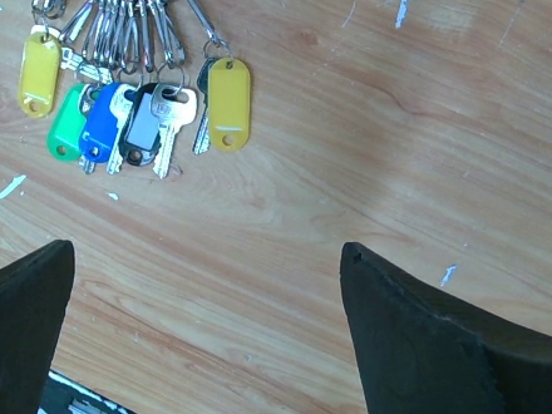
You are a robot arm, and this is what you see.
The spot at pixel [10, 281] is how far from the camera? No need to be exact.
0.10 m
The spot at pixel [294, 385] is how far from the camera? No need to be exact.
0.30 m
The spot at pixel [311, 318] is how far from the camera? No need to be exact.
0.29 m
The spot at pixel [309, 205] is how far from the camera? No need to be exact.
0.27 m
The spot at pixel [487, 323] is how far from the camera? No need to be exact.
0.09 m
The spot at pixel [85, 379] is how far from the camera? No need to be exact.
0.32 m
